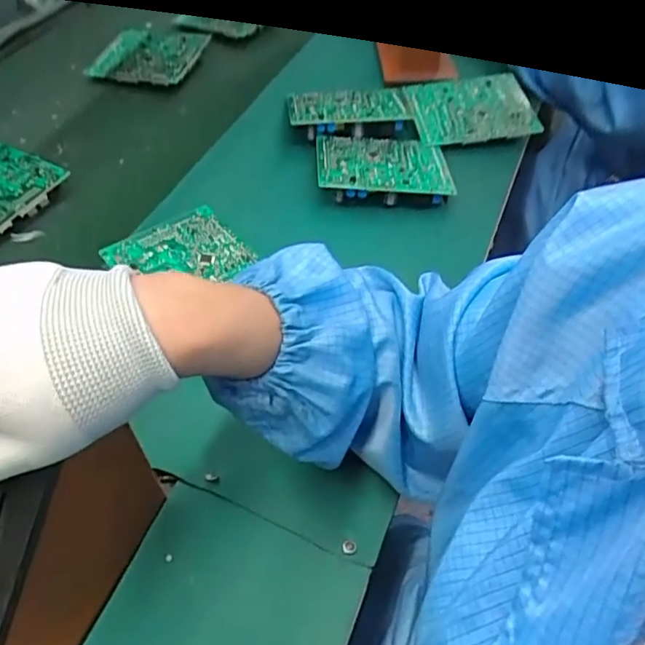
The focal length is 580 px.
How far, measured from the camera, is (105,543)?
1.302ft

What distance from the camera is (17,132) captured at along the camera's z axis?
0.775 m

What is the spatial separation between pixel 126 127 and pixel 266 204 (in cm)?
21.9

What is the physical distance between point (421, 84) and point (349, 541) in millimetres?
514

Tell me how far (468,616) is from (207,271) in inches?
14.17

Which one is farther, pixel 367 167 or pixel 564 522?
pixel 367 167

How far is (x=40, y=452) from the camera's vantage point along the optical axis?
0.820 ft

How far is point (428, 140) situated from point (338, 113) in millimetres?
102

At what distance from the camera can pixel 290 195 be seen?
0.724 metres

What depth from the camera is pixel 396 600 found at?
1.754ft

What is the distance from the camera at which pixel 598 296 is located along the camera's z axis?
257 millimetres

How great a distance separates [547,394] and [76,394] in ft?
0.707

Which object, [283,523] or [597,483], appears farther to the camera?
[283,523]

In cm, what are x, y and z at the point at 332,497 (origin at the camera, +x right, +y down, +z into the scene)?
(0.7, 12.3, 40.7)

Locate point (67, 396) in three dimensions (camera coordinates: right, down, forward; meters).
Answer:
(-0.107, 0.031, 0.243)

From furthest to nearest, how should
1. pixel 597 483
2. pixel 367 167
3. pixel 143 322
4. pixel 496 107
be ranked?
pixel 496 107 → pixel 367 167 → pixel 143 322 → pixel 597 483

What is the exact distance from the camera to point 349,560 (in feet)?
1.272

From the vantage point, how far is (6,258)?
582 mm

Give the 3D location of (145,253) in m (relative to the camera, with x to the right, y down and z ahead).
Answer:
(-0.159, -0.062, 0.521)

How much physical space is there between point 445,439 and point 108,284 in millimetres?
218

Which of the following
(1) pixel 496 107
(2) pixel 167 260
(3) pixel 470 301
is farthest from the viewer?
(1) pixel 496 107

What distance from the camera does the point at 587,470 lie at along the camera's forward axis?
20.8 centimetres

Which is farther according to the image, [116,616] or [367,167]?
[367,167]
